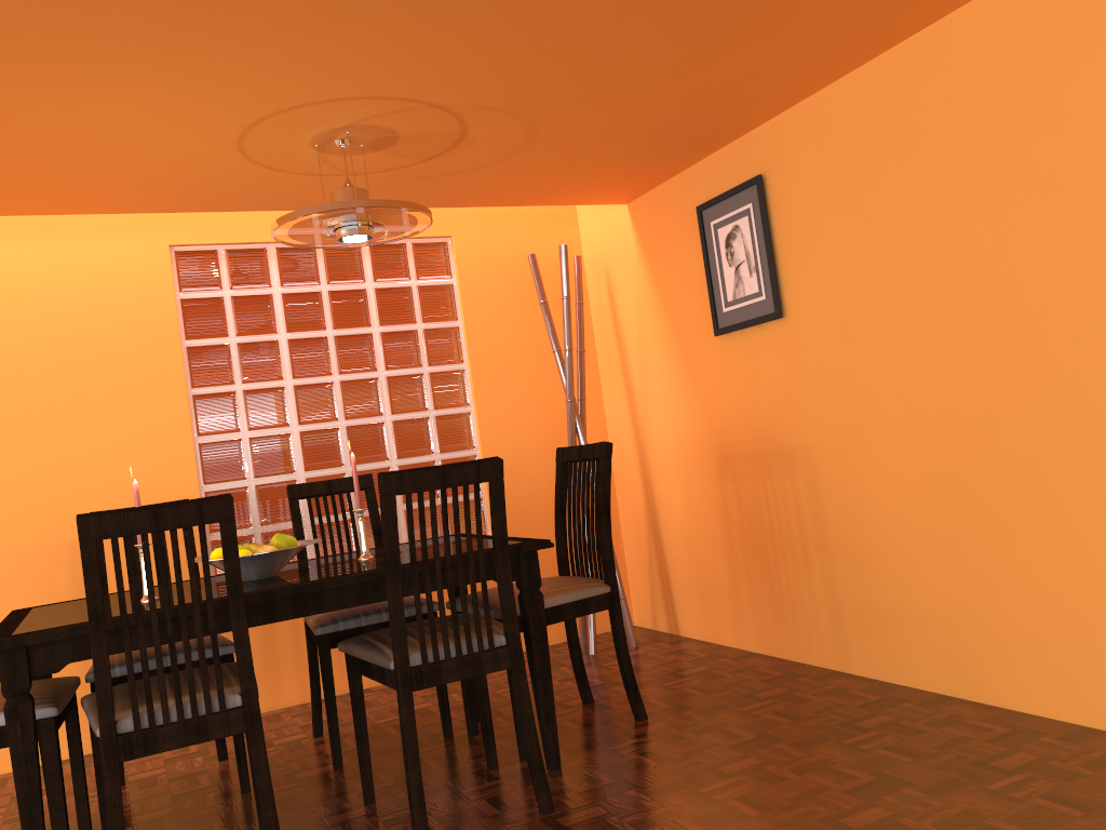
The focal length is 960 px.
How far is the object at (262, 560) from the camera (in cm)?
245.1
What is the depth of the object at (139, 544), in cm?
227.1
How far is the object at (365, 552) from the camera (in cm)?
257.7
